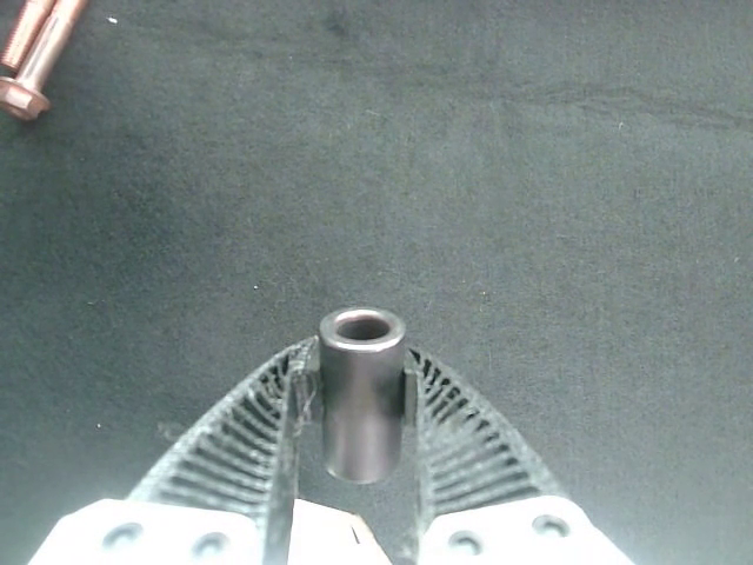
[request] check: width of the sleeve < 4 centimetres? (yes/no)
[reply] Yes
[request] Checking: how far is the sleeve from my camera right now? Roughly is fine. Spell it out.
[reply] Twelve centimetres
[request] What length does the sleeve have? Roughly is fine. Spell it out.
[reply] Four centimetres
